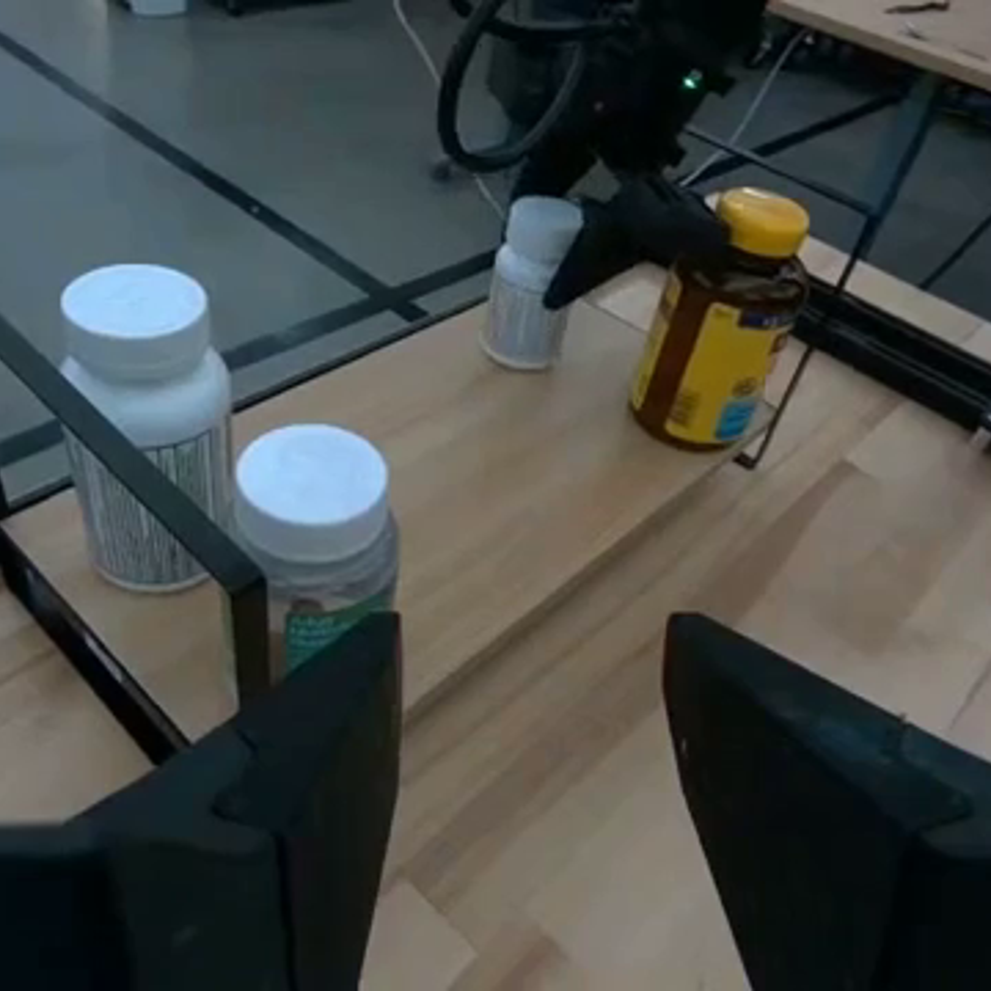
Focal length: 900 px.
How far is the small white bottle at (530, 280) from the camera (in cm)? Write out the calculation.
Physical size ≈ 10.4 cm
Endpoints: (516, 370), (545, 197)
Size in the image = √((545 - 516)² + (370 - 197)²) = 175 px
Distance from the camera = focal length · physical size / size in the image = 900 · 10.4 / 175 = 53.5 cm
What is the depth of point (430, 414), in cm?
51.3
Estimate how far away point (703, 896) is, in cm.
37.7
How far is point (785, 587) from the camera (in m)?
0.519
